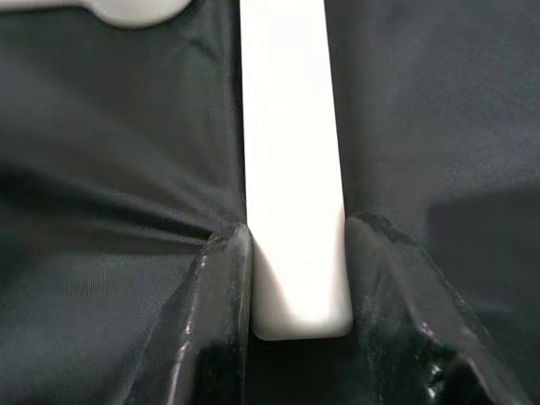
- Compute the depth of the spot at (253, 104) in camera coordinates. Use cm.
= 11.8
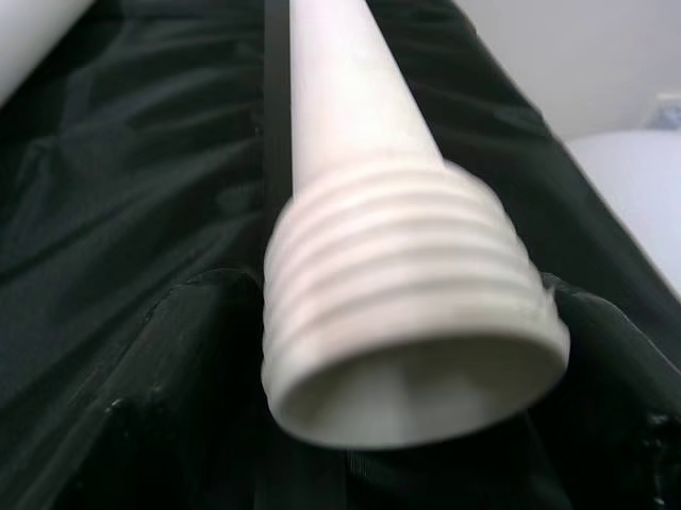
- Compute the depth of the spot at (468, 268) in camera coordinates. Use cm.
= 5.8
